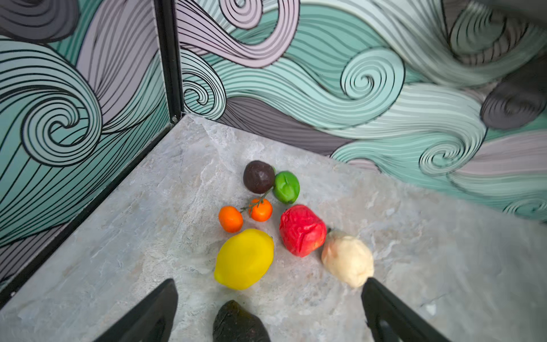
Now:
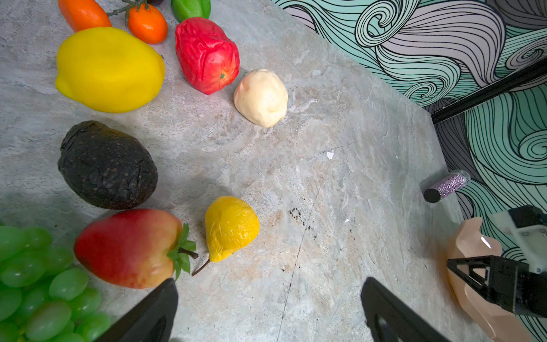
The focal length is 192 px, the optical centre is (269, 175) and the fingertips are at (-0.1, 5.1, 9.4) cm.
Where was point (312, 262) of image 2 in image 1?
out of view
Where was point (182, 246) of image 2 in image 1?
out of view
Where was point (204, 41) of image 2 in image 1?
[302, 225]
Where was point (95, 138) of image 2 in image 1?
[238, 325]
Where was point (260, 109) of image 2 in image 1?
[349, 274]
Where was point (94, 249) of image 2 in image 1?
out of view
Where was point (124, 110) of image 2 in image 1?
[248, 285]
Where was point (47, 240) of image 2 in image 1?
out of view
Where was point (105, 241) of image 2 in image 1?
out of view
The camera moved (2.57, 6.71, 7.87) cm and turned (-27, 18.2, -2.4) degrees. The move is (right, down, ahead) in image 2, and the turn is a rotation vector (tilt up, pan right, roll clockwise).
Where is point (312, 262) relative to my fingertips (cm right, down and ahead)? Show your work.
Same point in image 1: out of view, so can't triangulate
Depth ~ 26.7 cm
Right of the camera ~ 6.0 cm
Down from the camera ~ 11.2 cm
Offset = (right, down, depth) - fingertips = (6.0, 11.2, 26.7) - (-0.1, 5.1, 9.4) = (6.1, 6.1, 17.3) cm
Would closing now pinch that exact spot? no
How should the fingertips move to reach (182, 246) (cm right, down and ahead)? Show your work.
Same point in image 1: out of view, so can't triangulate
Depth ~ 16.7 cm
Right of the camera ~ -7.6 cm
Down from the camera ~ 5.7 cm
Offset = (right, down, depth) - fingertips = (-7.6, 5.7, 16.7) - (-0.1, 5.1, 9.4) = (-7.5, 0.6, 7.3) cm
Would closing now pinch that exact spot? no
